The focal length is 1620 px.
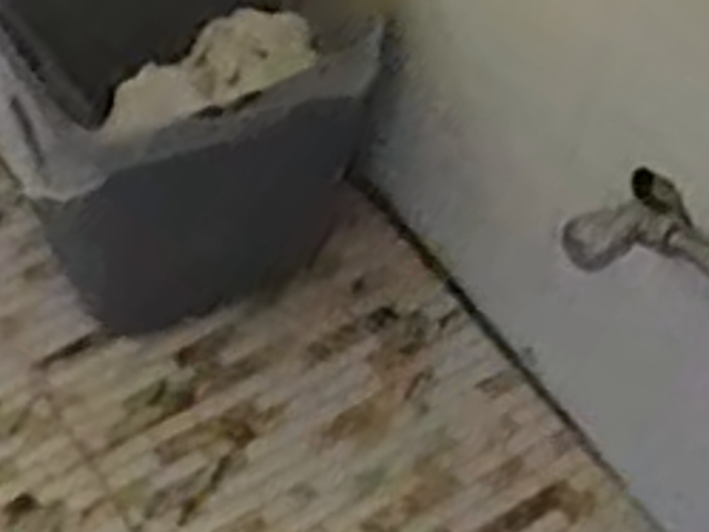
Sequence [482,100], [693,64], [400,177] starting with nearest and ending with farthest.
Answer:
[693,64]
[482,100]
[400,177]

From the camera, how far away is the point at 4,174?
49.49 inches

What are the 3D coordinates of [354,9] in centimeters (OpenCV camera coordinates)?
(0.0, -17.5, 110.9)

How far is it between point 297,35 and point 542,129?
0.181 metres

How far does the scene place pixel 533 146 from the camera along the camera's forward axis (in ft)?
3.519

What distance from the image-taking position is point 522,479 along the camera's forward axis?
1120mm

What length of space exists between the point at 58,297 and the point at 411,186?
10.80 inches

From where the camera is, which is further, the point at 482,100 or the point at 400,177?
the point at 400,177

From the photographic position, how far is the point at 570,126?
1.051 metres

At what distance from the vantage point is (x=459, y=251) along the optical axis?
1.195 metres

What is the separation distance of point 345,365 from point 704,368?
0.254m

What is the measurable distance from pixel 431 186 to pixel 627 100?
7.77 inches

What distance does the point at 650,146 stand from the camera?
1.023 metres

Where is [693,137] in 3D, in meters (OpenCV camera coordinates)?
(0.209, -0.079, 1.004)

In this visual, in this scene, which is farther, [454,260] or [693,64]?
[454,260]

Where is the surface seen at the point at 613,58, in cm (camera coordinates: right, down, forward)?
(16.1, -12.9, 101.1)

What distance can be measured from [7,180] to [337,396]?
31.7cm

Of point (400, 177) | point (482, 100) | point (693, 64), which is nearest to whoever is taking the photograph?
point (693, 64)

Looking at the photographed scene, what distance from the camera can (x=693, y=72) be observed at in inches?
39.05

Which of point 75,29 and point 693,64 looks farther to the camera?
point 75,29

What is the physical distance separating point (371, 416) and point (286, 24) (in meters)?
0.283

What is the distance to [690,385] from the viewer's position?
1129 millimetres

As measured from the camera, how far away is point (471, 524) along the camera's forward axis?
1110mm
